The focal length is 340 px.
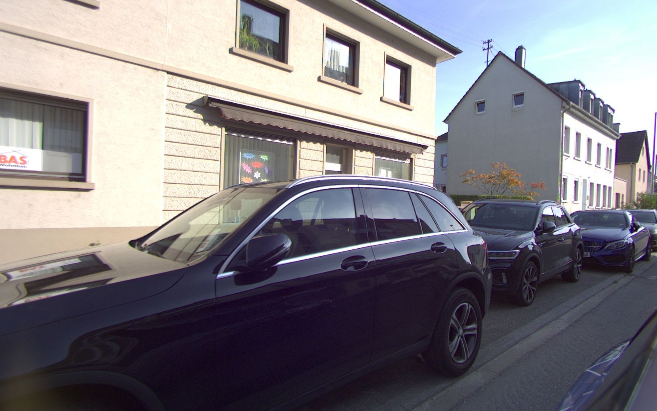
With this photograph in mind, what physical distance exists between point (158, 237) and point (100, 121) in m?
5.12

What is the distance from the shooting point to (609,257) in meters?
7.73

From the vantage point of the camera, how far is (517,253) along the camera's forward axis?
479 centimetres

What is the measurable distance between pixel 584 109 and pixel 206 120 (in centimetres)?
2626

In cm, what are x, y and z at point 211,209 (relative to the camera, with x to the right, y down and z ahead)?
(-79, 5, 239)

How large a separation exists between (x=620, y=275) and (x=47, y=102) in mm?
11554

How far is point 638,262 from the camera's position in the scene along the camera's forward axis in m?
8.97

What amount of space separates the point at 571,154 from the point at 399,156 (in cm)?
1812

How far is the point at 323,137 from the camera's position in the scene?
377 inches

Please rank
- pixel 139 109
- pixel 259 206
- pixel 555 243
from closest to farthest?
pixel 259 206, pixel 555 243, pixel 139 109

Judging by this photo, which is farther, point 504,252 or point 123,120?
point 123,120

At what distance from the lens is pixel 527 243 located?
16.3 feet

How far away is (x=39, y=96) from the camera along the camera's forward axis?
5817 millimetres

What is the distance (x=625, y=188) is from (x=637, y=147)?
9.12 metres

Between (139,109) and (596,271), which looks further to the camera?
(596,271)

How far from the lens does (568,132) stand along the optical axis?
2318 centimetres

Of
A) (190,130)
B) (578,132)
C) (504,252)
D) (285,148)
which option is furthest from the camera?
(578,132)

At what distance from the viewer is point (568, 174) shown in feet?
74.9

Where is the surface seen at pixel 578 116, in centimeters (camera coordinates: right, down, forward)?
(1769, -570, 2366)

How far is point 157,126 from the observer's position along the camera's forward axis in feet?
22.5

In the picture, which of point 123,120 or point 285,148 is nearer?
point 123,120

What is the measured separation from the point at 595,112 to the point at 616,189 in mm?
9138

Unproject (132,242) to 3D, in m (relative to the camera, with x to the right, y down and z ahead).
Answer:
(-1.47, 0.30, 2.60)
